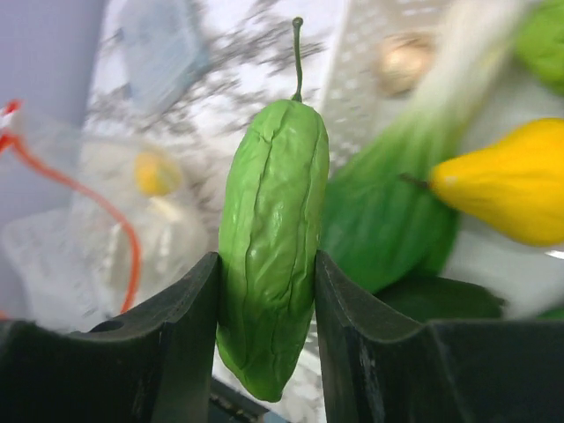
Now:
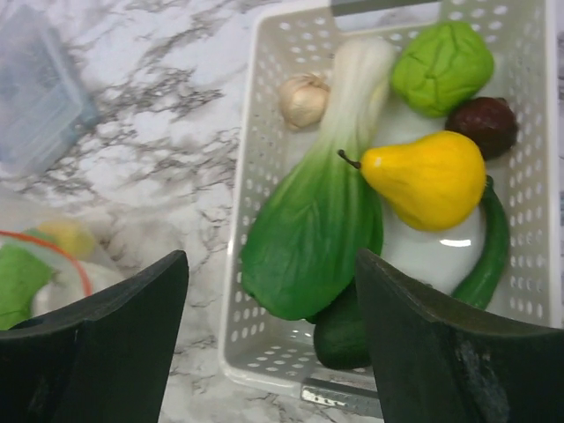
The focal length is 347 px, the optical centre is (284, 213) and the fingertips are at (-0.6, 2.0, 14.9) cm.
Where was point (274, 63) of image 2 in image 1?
[374, 16]
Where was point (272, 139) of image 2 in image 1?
[358, 104]
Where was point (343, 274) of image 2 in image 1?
[397, 264]
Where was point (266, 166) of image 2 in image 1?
[345, 134]
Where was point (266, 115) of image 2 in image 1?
[354, 78]
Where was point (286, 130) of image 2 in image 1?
[378, 95]
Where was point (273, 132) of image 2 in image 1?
[360, 96]
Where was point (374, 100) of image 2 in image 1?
[486, 69]
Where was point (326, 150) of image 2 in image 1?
[405, 129]
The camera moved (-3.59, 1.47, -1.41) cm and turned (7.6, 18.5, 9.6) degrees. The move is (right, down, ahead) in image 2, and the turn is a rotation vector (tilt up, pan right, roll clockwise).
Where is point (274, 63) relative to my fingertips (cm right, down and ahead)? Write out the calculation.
Same point in image 1: (374, 16)
Lens distortion: small
Corrected for the turn = (374, 16) rotated by (-7.6, -18.5, -9.6) degrees = (231, 73)
Parallax in x = 231 − 274 = -43 px
Pixels from centre = 231 − 284 = -53 px
Depth = (focal length × move right − pixels from centre × move ahead) / parallax = (347 × (-3.59) − (-53) × (-1.41)) / (-43) = (-1245.73 − 74.73) / (-43) = -1320.46 / (-43) = 30.7 cm
Right of the camera = (x − centre x) × depth / focal length = (274 − 284) × 30.7 / 347 = -0.9 cm
Down from the camera = (y − centre y) × depth / focal length = (63 − 213) × 30.7 / 347 = -13.3 cm
Offset = (right, down, depth) − fingertips = (-0.9, -13.3, 30.7) − (-0.6, 2.0, 14.9) = (-0.3, -15.3, 15.8) cm
Is that point where the fingertips would close? no
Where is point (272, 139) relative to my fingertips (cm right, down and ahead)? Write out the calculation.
Same point in image 1: (358, 104)
Lens distortion: small
Corrected for the turn = (358, 104) rotated by (-7.6, -18.5, -9.6) degrees = (230, 153)
Parallax in x = 230 − 272 = -42 px
Pixels from centre = 230 − 284 = -54 px
Depth = (focal length × move right − pixels from centre × move ahead) / parallax = (347 × (-3.59) − (-54) × (-1.41)) / (-42) = (-1245.73 − 76.14) / (-42) = -1321.87 / (-42) = 31.5 cm
Right of the camera = (x − centre x) × depth / focal length = (272 − 284) × 31.5 / 347 = -1.1 cm
Down from the camera = (y − centre y) × depth / focal length = (139 − 213) × 31.5 / 347 = -6.7 cm
Offset = (right, down, depth) − fingertips = (-1.1, -6.7, 31.5) − (-0.6, 2.0, 14.9) = (-0.5, -8.7, 16.6) cm
Is that point where the fingertips would close? no
